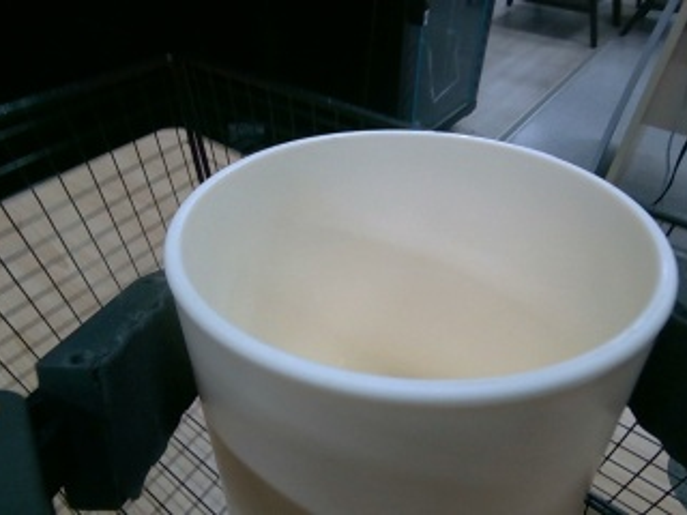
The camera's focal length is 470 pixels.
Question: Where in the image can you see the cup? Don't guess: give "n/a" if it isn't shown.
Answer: [419, 322]

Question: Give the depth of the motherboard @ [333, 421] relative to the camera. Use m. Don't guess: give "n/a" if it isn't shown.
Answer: n/a

